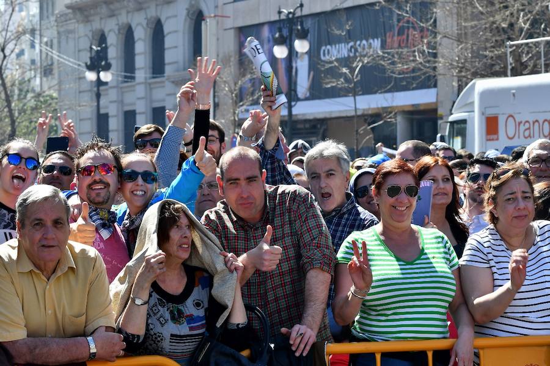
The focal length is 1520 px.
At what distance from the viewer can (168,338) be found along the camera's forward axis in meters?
8.51

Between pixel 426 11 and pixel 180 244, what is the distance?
159 ft

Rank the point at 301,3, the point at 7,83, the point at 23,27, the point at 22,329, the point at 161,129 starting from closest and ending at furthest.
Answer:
1. the point at 22,329
2. the point at 161,129
3. the point at 301,3
4. the point at 23,27
5. the point at 7,83

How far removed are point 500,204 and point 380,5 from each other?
174ft

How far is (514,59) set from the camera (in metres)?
39.7

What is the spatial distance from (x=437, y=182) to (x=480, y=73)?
32.7 meters

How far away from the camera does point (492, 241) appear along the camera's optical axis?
937 centimetres

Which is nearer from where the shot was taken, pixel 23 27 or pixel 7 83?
pixel 23 27

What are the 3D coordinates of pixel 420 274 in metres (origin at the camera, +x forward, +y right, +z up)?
(8.88, 0.85, -0.54)

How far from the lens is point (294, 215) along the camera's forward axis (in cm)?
952

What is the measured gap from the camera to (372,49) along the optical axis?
61219 millimetres

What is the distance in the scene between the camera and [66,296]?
7.99 m

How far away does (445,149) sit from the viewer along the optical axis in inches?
916

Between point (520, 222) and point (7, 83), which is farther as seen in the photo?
point (7, 83)

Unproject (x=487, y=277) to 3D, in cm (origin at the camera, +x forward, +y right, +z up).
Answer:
(912, 128, -57)

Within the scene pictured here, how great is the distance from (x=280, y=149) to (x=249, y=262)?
400 centimetres

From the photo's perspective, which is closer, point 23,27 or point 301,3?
point 301,3

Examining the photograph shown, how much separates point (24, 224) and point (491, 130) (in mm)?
23785

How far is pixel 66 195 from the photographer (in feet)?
35.5

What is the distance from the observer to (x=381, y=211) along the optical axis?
9.40 m

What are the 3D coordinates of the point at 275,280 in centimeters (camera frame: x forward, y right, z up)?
(944, 1, -61)

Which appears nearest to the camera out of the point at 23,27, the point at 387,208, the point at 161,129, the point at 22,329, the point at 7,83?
the point at 22,329

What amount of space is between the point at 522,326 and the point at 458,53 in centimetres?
3698
